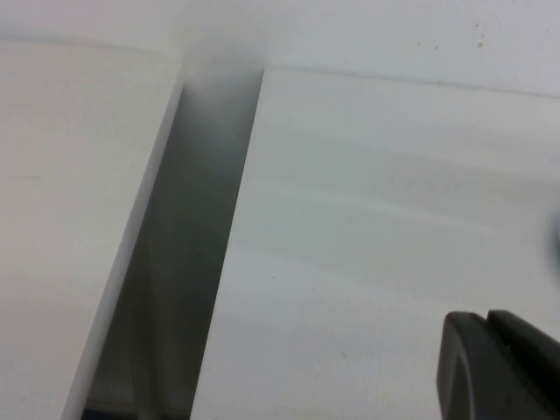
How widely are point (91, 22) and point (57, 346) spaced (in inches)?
15.19

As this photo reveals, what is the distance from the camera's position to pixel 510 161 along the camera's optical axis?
1.518 ft

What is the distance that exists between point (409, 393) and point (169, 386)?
740mm

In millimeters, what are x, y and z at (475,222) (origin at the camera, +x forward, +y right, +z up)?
(393, 147, -4)

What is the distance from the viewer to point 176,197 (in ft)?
2.258

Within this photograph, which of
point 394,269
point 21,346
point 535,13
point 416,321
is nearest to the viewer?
point 21,346

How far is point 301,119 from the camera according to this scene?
48.9 cm

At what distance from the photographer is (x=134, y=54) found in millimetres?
562

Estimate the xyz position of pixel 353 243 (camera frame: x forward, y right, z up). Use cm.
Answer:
(36.4, 5.3, -1.8)

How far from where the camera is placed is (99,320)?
1.019 feet

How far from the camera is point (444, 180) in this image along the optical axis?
17.01 inches

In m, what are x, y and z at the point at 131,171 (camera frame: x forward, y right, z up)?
(0.408, -0.112, 0.035)

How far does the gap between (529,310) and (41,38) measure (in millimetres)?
531

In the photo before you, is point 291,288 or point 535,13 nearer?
point 291,288

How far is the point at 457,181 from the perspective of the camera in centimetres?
43.2

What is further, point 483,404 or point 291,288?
point 291,288

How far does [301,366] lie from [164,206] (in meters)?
0.453

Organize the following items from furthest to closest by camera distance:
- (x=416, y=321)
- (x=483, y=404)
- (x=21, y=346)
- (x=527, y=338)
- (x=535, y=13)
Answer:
(x=535, y=13) > (x=416, y=321) > (x=21, y=346) > (x=527, y=338) > (x=483, y=404)

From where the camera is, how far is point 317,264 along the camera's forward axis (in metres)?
0.346

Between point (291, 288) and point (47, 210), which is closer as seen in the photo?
point (291, 288)

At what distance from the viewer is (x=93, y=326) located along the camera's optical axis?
30.1 cm

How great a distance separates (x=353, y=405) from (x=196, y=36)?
16.49 inches

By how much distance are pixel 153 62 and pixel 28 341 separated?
349 mm
